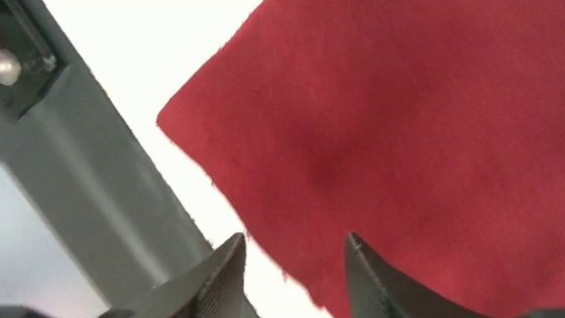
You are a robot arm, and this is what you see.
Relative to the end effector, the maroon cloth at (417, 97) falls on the right.
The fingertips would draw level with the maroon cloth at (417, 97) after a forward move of 5.7 cm.
